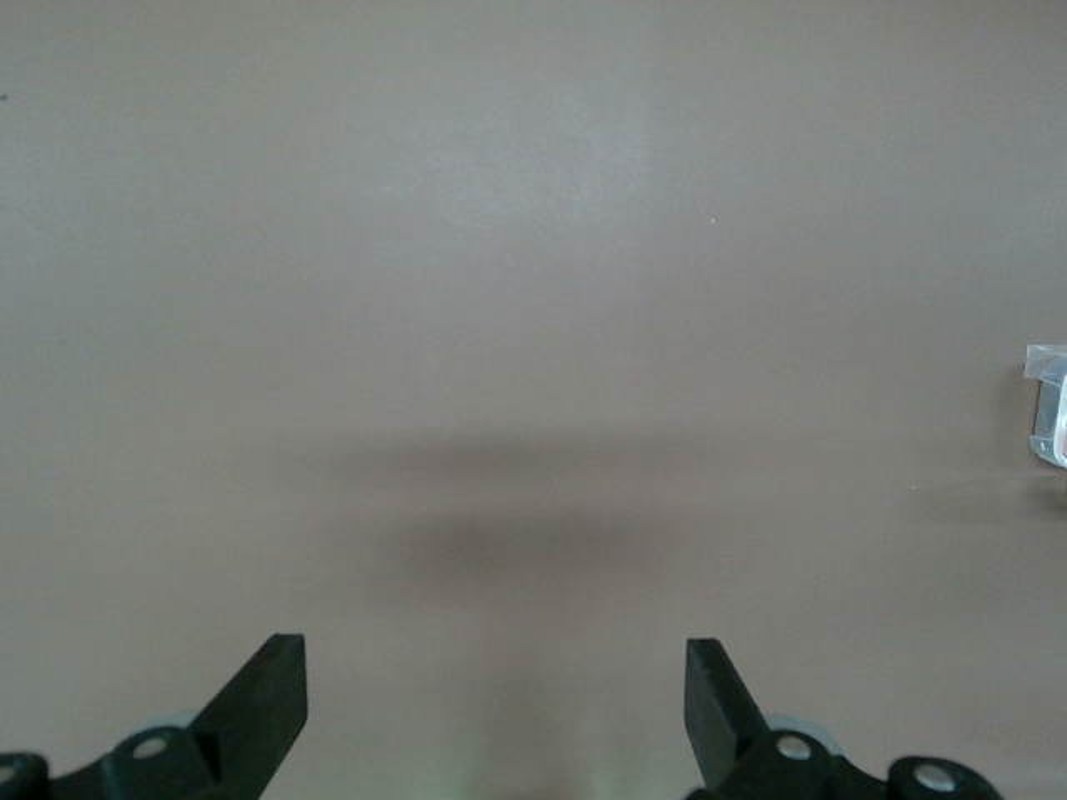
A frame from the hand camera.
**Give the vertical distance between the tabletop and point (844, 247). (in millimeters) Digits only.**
0

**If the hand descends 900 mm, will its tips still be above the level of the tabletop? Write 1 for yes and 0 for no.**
0

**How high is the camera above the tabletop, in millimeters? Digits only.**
562

